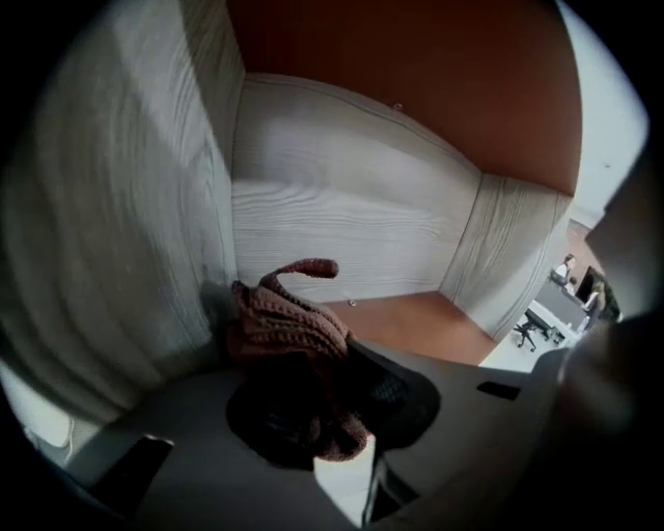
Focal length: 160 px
spatial distance the point at (469, 250) to the point at (280, 222) (inches): 10.3
spatial distance the point at (439, 275) to the point at (464, 316) (inches): 3.0
spatial distance the point at (416, 200) to the point at (439, 295) (inches): 6.8
camera range to the point at (469, 250) (inches): 7.7
foreground pick, the point at (439, 295) vs the point at (464, 316): point at (464, 316)
